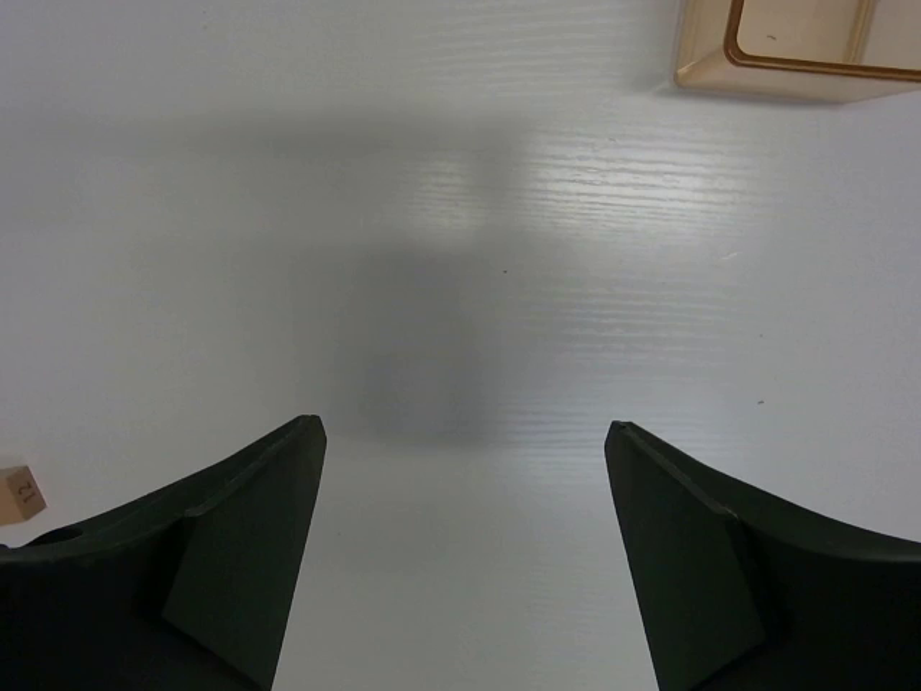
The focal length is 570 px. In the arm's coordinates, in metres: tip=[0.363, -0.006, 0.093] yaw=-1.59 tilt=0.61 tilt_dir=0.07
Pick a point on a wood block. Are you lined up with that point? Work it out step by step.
Wood block: at (20, 495)
Going straight down, the gripper lands at: (477, 341)
Gap right in the picture ≈ -0.228 m
Gap up in the picture ≈ -0.078 m
Picture right, in the arm's axes = (cos(yaw), sin(yaw)) = (cos(-1.59), sin(-1.59)) = (-0.019, -1.000)
Picture up, in the arm's axes = (-sin(yaw), cos(yaw)) = (1.000, -0.019)
Move = gap right * picture right + gap up * picture up = -0.228 * (-0.019, -1.000) + (-0.078) * (1.000, -0.019) = (-0.074, 0.229) m
Goal = tip + move = (0.363, -0.006) + (-0.074, 0.229) = (0.289, 0.223) m
Length of the move = sqrt((-0.074)^2 + 0.229^2) = 0.241 m
Lined up (within 0.02 m)? 0.241 >= 0.02, so no
